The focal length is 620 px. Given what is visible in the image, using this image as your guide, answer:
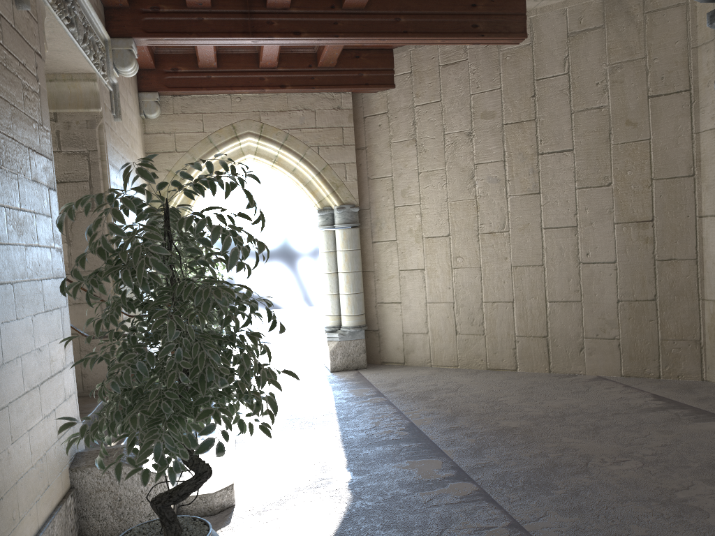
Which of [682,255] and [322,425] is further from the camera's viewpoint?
[682,255]

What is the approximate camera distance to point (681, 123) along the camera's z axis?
504 cm

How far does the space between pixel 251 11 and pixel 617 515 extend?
4.19 meters

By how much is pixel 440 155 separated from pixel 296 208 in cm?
267

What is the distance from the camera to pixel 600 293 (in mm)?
5511

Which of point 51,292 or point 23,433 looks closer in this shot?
point 23,433

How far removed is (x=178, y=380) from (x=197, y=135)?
456 centimetres

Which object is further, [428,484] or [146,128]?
[146,128]

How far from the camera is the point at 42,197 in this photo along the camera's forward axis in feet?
8.76

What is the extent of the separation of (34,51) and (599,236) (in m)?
4.53

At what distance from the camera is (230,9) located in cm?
466

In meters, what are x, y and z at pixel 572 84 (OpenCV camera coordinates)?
(1.90, -1.88, 5.48)

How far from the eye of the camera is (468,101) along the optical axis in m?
6.02

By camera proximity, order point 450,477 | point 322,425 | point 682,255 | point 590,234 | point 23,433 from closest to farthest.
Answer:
point 23,433, point 450,477, point 322,425, point 682,255, point 590,234

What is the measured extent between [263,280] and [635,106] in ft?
16.2

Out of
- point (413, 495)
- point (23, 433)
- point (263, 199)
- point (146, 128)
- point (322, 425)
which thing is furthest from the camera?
point (263, 199)

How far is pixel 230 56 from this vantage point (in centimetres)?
611

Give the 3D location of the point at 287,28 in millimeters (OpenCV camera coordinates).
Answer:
(-540, -2067, 4758)

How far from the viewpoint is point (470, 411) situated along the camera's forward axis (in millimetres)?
4683

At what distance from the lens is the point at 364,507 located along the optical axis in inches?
120

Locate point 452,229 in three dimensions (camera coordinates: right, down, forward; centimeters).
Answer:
(95, -68, 624)

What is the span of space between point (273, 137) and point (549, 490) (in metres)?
4.57

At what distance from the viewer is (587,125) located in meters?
5.44
